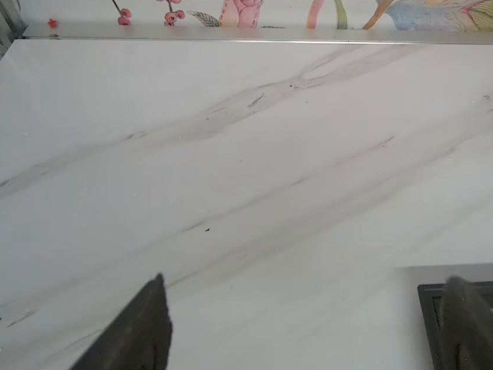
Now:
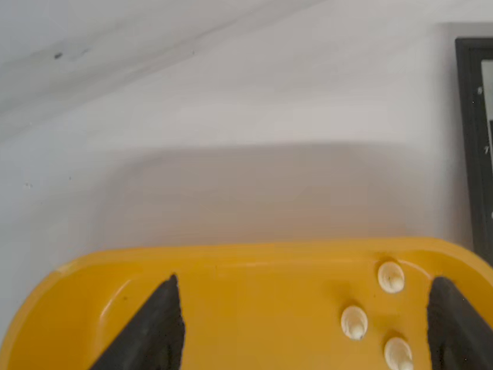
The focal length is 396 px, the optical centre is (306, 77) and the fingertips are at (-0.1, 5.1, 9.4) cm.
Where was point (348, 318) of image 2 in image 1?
out of view
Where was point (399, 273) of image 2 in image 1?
out of view
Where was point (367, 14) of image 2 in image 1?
[330, 261]
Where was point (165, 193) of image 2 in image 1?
out of view
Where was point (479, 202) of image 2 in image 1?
out of view
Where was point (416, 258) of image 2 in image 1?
out of view
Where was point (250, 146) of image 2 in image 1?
out of view
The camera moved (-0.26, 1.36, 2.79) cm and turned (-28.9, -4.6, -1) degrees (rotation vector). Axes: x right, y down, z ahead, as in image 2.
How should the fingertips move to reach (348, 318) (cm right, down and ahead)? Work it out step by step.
Match in image 1: out of view, so can't triangulate
Depth by eye ≈ 23.5 cm
Right of the camera ≈ 2.5 cm
Down from the camera ≈ 13.4 cm
From the fingertips = (right, down, depth) - fingertips = (2.5, 13.4, 23.5) - (-0.1, 5.1, 9.4) = (2.6, 8.3, 14.1) cm
Between the fingers? no
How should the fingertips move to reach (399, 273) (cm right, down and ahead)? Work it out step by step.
Match in image 1: out of view, so can't triangulate
Depth by eye ≈ 23.8 cm
Right of the camera ≈ 5.6 cm
Down from the camera ≈ 11.0 cm
From the fingertips = (right, down, depth) - fingertips = (5.6, 11.0, 23.8) - (-0.1, 5.1, 9.4) = (5.7, 5.9, 14.4) cm
Between the fingers? no
